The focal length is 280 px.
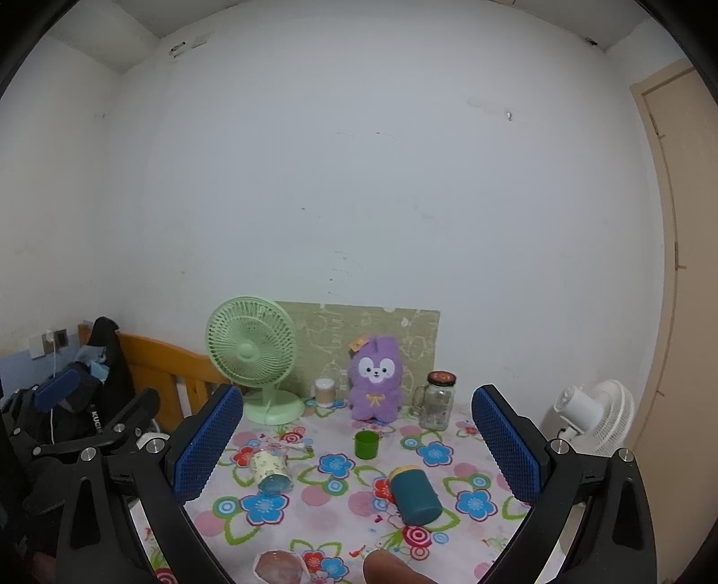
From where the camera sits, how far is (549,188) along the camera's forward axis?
64.7 centimetres

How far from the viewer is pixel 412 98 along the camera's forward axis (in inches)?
25.27

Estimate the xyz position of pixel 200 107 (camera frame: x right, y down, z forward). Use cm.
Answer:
(-55.4, -70.8, 67.0)

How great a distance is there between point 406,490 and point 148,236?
3.461 ft

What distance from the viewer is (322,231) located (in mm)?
721

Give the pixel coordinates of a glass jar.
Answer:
[437,400]

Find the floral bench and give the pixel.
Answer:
(467, 498)

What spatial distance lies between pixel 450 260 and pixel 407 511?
602 millimetres

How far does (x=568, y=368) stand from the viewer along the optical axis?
28.45 inches

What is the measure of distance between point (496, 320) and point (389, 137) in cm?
60.2

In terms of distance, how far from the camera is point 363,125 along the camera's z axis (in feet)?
2.19

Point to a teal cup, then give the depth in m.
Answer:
[414,493], 0.360 m

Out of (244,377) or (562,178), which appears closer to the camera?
(244,377)

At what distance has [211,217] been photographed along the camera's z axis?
73.1cm

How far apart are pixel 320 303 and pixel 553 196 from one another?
31.23 inches

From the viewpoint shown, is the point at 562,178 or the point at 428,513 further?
the point at 562,178

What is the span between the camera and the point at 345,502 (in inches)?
15.41

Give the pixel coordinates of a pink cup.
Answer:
(280, 567)

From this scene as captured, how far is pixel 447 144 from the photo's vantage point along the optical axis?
660 mm

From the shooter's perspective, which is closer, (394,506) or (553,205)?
(394,506)

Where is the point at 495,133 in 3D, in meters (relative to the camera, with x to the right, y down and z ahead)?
(0.418, -0.525, 0.638)
